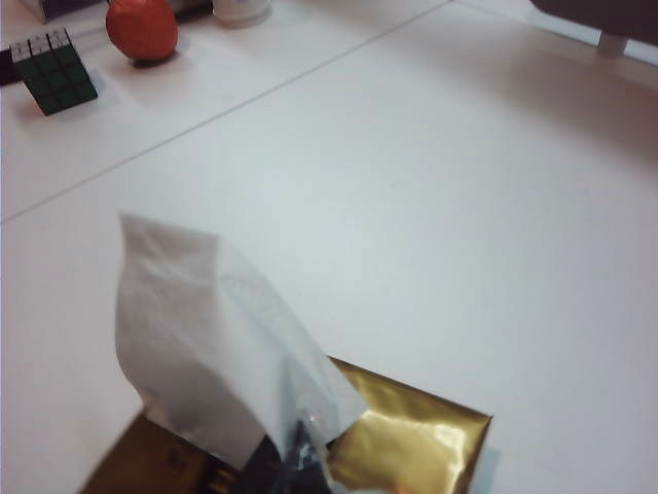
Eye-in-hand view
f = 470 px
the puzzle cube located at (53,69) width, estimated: 5.9 centimeters
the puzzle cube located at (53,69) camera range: 46.8 centimeters
